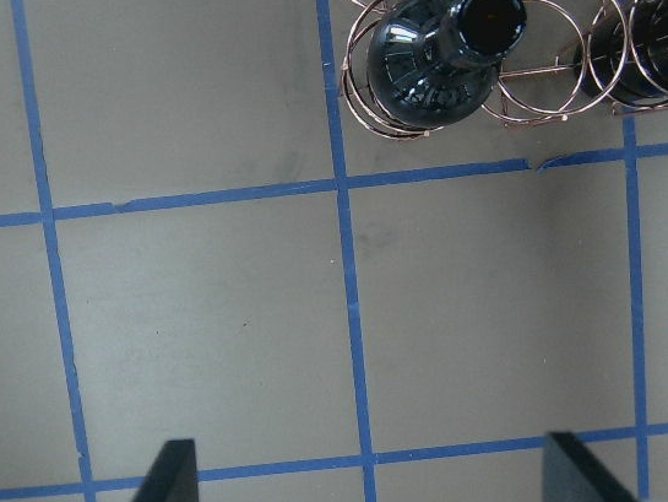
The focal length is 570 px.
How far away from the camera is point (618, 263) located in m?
0.474

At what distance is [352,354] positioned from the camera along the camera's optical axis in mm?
483

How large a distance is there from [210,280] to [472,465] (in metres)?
0.277

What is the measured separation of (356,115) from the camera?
0.419 metres

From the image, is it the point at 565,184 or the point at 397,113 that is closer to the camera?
the point at 397,113

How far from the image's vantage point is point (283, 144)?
458mm

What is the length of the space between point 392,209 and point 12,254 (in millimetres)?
318

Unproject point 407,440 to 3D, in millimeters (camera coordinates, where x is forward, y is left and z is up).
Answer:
(494, -63, -163)

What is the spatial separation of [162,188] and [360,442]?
0.897ft

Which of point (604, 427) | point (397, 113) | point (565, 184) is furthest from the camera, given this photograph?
point (604, 427)

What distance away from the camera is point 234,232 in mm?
468

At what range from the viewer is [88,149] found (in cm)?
45.8

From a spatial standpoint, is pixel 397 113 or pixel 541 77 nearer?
pixel 397 113

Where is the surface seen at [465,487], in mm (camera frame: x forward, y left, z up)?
(501, -114, -206)

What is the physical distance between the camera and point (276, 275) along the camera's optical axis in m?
0.473

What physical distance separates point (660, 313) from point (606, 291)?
5.0 cm

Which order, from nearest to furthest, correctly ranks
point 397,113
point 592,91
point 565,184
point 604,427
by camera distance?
1. point 397,113
2. point 592,91
3. point 565,184
4. point 604,427

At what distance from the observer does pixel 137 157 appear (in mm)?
459

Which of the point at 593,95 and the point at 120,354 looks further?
the point at 120,354

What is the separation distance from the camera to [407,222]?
0.468 m

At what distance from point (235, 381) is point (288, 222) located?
0.470ft

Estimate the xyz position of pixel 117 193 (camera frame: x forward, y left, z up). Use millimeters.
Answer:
(463, 178, 47)

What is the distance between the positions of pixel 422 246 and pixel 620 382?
0.682 ft
